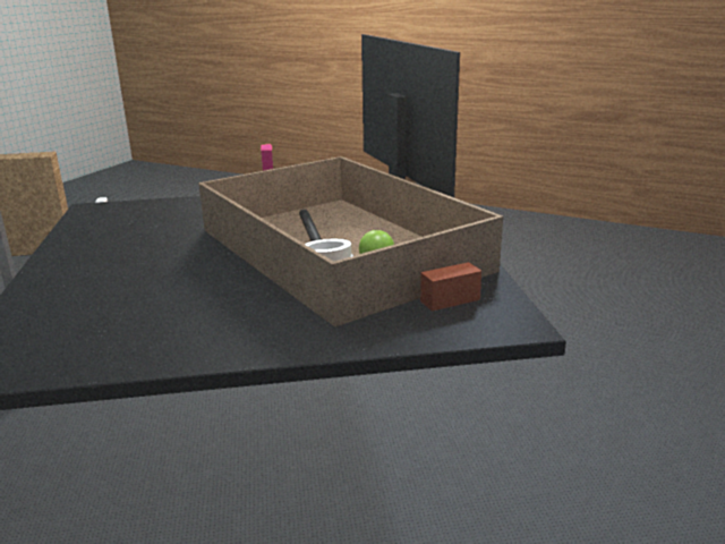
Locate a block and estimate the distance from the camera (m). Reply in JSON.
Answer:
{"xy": [450, 286], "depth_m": 1.220}

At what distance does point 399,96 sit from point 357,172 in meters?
0.217

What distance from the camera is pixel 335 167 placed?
1.777 metres

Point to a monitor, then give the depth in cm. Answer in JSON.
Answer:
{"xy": [411, 110], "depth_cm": 167.3}

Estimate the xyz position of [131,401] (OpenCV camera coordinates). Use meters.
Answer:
(-0.803, 0.452, 2.332)

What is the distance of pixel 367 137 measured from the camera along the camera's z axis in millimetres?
1973

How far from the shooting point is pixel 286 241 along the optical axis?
1259 mm

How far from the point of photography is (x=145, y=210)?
5.846 feet

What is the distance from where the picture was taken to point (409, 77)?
1.654 meters

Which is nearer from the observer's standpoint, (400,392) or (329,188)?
(329,188)

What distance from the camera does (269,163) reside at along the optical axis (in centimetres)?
291.9

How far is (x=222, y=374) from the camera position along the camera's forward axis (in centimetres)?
104.7

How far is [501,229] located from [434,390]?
1.139 metres

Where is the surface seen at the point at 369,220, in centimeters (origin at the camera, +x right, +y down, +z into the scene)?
(1.8, -12.8, 166.8)

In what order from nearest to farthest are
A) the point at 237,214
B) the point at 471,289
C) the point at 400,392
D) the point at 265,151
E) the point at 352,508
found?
the point at 471,289 → the point at 237,214 → the point at 352,508 → the point at 400,392 → the point at 265,151

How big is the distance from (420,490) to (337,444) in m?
0.321

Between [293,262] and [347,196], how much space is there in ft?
1.904

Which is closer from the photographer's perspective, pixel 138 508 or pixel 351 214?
pixel 351 214

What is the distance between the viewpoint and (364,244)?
1.370 metres
